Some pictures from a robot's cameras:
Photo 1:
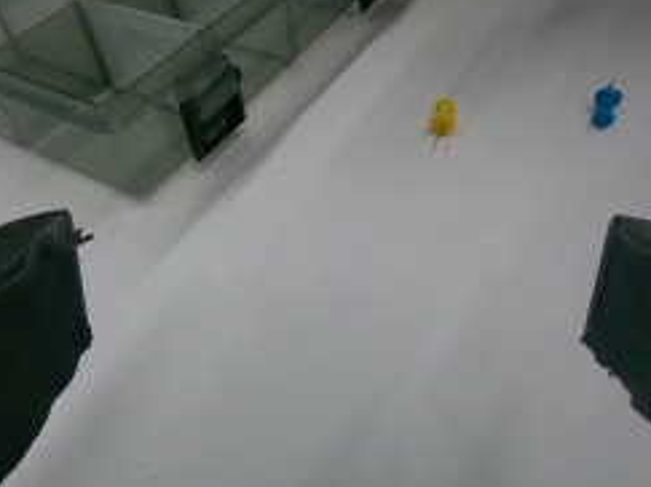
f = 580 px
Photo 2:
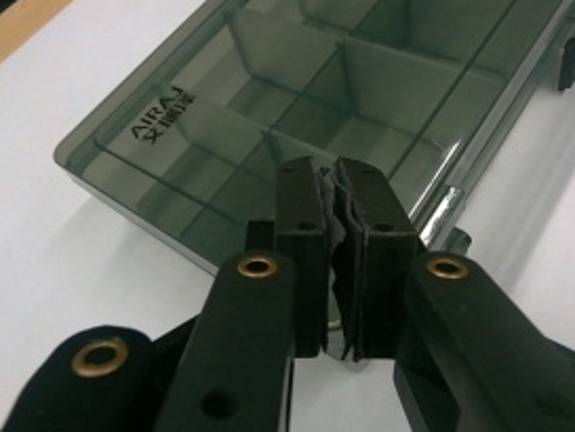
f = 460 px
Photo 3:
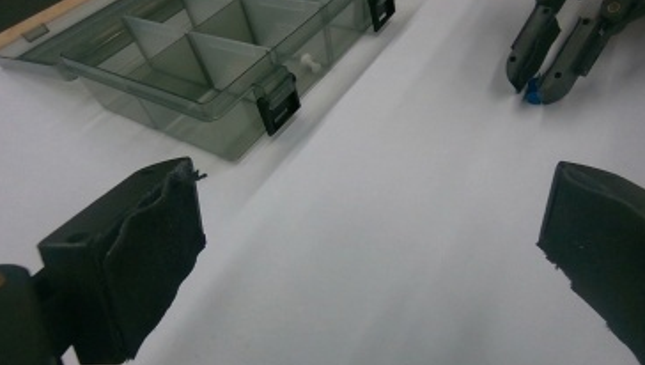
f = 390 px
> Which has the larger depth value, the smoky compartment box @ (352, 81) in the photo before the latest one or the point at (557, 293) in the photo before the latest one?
The smoky compartment box @ (352, 81) in the photo before the latest one.
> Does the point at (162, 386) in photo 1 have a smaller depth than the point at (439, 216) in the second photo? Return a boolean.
False
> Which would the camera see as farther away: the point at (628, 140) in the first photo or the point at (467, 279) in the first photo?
The point at (628, 140) in the first photo.
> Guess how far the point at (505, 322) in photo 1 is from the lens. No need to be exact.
About 165mm.
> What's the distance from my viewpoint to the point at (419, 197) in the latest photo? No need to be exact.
About 178mm.
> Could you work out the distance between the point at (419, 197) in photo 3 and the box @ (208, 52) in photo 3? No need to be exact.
About 149mm.
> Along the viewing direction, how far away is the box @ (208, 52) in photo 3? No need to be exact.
About 231mm.
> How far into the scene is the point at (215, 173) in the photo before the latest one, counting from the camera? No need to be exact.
About 157mm.
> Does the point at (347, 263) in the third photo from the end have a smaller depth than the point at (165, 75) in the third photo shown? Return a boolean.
True
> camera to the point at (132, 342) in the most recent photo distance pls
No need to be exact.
About 71mm.
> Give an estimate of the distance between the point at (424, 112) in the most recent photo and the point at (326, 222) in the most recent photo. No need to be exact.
About 89mm.
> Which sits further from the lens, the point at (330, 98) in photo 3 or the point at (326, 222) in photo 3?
The point at (330, 98) in photo 3.
